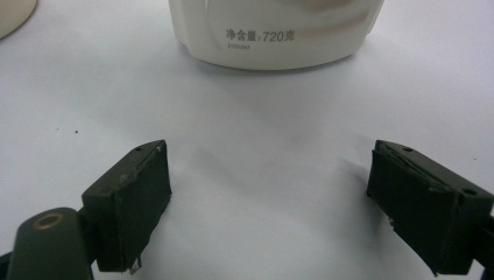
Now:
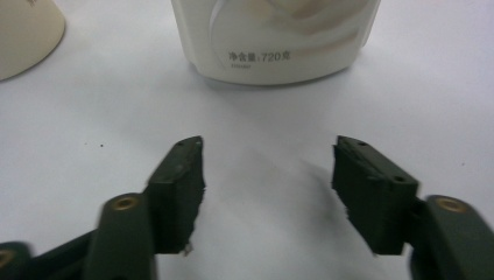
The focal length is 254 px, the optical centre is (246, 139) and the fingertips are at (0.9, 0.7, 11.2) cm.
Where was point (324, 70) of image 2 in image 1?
[329, 56]
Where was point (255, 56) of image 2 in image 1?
[256, 35]
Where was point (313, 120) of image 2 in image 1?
[317, 111]
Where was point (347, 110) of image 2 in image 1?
[353, 100]
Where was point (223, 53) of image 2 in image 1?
[219, 29]
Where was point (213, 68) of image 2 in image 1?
[207, 48]
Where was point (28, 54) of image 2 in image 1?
out of view
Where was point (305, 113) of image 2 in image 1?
[308, 103]
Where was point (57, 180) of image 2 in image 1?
[20, 170]
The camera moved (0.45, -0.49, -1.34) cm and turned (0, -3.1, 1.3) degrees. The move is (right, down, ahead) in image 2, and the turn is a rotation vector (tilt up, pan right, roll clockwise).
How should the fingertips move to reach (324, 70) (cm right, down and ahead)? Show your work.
Same point in image 1: (329, 56)
Lens distortion: small
Corrected for the turn = (329, 56) rotated by (0, 3.1, -1.3) degrees = (343, 52)
Disparity in x = 343 − 324 = 19 px
Pixels from centre = 343 − 246 = 97 px
Depth = (focal length × move right − pixels from centre × move ahead) / disparity = (254 × 0.45 − 97 × (-1.34)) / 19 = (114.3 − (-129.98)) / 19 = 244.28 / 19 = 12.9 cm
Right of the camera = (x − centre x) × depth / focal length = (324 − 246) × 12.9 / 254 = 4.0 cm
Down from the camera = (y − centre y) × depth / focal length = (70 − 139) × 12.9 / 254 = -3.5 cm
From the fingertips = (right, down, depth) − fingertips = (4.0, -3.5, 12.9) − (0.9, 0.7, 11.2) = (3.1, -4.2, 1.7) cm
Would closing now pinch that exact spot? no
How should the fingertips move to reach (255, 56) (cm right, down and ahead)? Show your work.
Same point in image 1: (256, 35)
Lens distortion: small
Corrected for the turn = (256, 35) rotated by (0, 3.1, -1.3) degrees = (267, 34)
Disparity in y = 34 − 56 = -22 px
Pixels from centre = 34 − 139 = -105 px
Depth = (focal length × move down − pixels from centre × move ahead) / disparity = (254 × (-0.49) − (-105) × (-1.34)) / (-22) = (-124.46 − 140.7) / (-22) = -265.16 / (-22) = 12.1 cm
Right of the camera = (x − centre x) × depth / focal length = (255 − 246) × 12.1 / 254 = 0.4 cm
Down from the camera = (y − centre y) × depth / focal length = (56 − 139) × 12.1 / 254 = -4.0 cm
From the fingertips = (right, down, depth) − fingertips = (0.4, -4.0, 12.1) − (0.9, 0.7, 11.2) = (-0.5, -4.7, 0.9) cm
Would closing now pinch that exact spot? no
